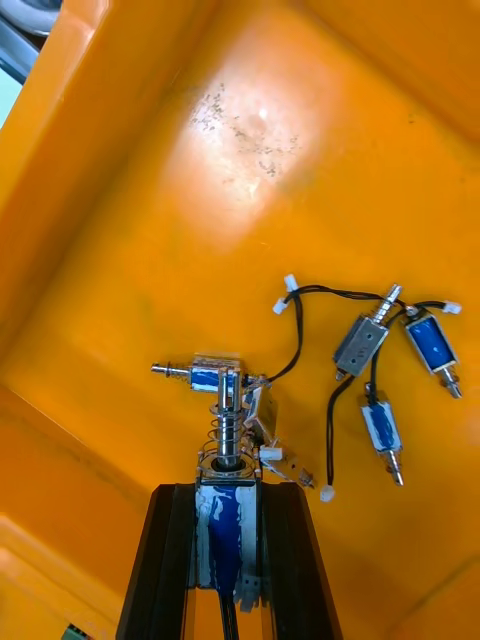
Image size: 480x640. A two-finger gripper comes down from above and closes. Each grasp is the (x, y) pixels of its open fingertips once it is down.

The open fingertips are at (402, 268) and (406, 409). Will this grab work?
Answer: No

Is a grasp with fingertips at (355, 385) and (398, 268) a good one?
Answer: No

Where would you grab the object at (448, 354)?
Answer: [[331, 316], [468, 345]]

